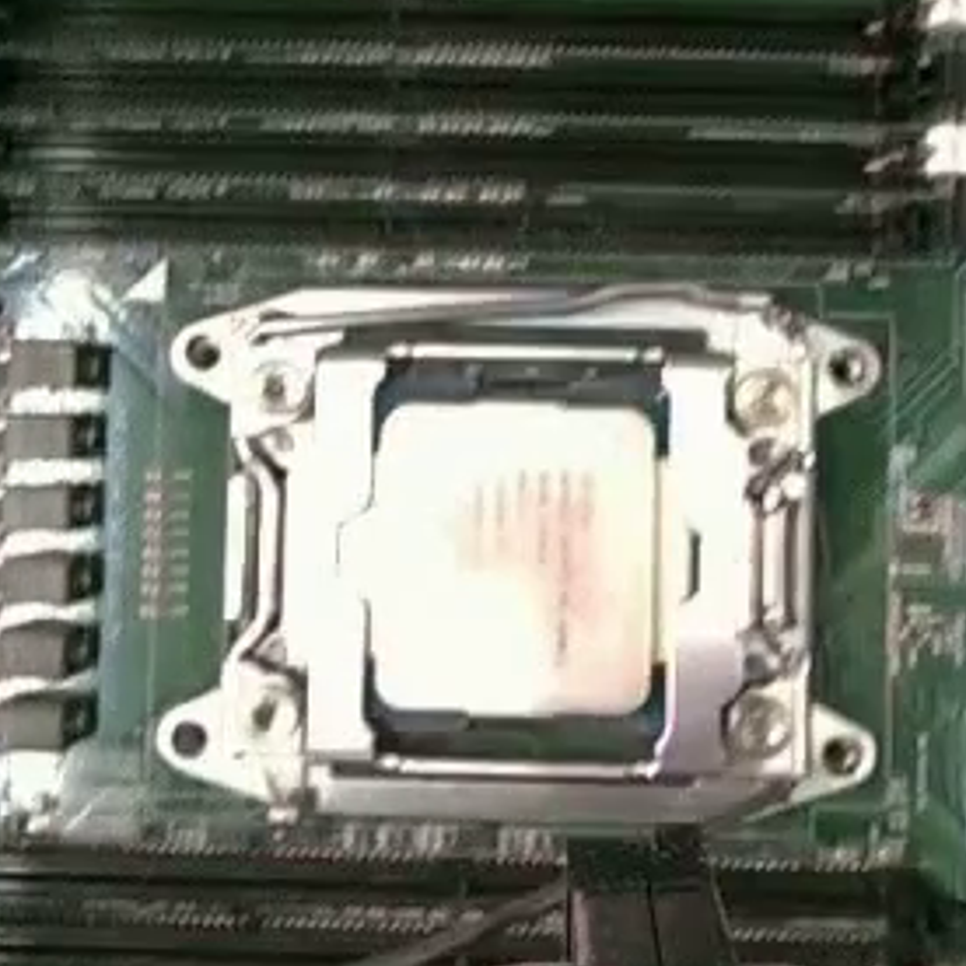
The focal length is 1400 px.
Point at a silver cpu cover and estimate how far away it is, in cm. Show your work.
Pixel: (516, 523)
Opposite edges: (228, 548), (806, 558)
Apparent size = √((806 − 228)² + (558 − 548)²) = 578 px
Real size ≈ 8.2 cm
Distance from the camera = focal length × real size ÷ apparent size = 1400 × 8.2 ÷ 578 = 19.9 cm
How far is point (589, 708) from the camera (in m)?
0.193
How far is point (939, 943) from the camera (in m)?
0.188
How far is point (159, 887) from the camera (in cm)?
19.7
